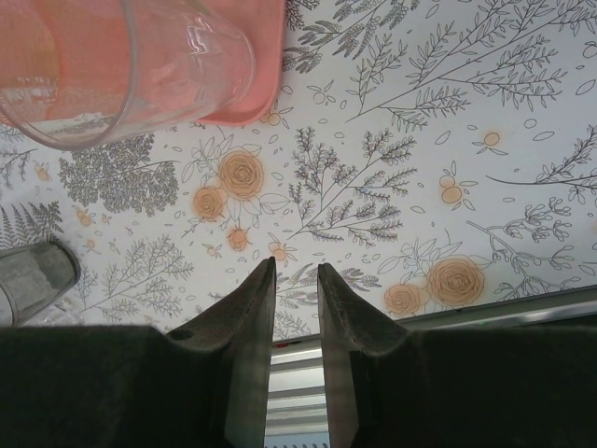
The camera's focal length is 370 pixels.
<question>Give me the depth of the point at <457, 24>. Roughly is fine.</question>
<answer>~0.22 metres</answer>
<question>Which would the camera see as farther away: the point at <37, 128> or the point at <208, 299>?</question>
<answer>the point at <208, 299></answer>
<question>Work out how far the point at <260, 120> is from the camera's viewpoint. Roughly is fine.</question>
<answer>~0.27 metres</answer>
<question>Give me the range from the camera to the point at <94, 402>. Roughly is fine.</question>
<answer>~0.03 metres</answer>
